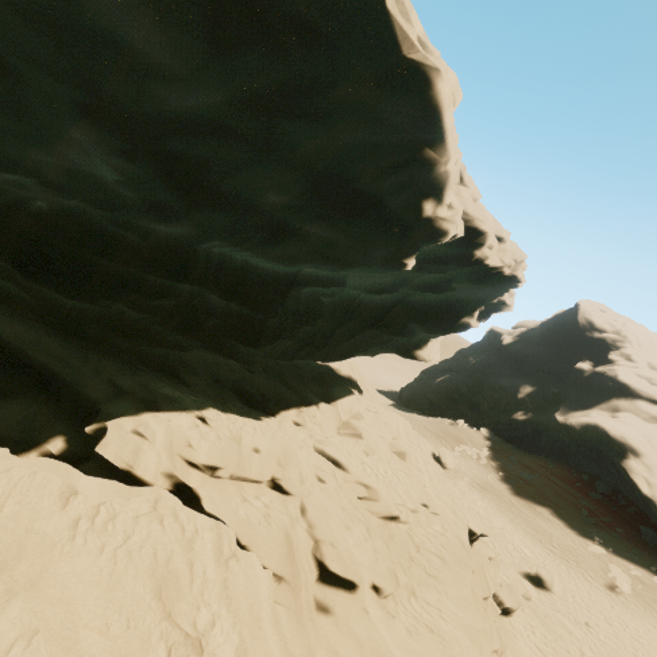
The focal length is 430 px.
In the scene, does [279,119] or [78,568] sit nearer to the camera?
[78,568]

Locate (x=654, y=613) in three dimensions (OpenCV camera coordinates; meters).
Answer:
(18.44, 15.97, 23.79)

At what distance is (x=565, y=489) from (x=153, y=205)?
3829cm

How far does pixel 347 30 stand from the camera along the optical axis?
4.53 meters

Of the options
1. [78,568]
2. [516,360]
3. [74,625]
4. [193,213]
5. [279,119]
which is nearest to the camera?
[74,625]

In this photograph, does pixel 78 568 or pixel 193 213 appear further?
pixel 193 213

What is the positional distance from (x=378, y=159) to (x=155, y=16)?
3744 millimetres

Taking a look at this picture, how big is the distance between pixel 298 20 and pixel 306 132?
1801 millimetres

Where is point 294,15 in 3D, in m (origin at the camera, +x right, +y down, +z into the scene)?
(-0.33, -3.21, 4.31)

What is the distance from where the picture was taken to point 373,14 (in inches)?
172

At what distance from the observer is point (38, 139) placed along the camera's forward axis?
6.52 m

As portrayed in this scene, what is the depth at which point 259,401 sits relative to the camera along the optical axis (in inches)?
642

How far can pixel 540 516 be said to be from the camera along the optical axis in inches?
1231

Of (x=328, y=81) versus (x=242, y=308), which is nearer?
(x=328, y=81)

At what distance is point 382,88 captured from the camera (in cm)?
537

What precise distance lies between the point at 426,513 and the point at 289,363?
9462 mm

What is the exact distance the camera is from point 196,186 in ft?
22.3

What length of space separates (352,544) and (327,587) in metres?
1.19

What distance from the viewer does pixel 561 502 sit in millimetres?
32992

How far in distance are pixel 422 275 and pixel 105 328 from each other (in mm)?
9857

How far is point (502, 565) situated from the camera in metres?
23.4

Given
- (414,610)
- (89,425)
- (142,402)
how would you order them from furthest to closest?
(142,402) → (89,425) → (414,610)

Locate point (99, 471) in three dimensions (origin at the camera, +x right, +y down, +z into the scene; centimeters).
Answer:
(-438, 273, 879)
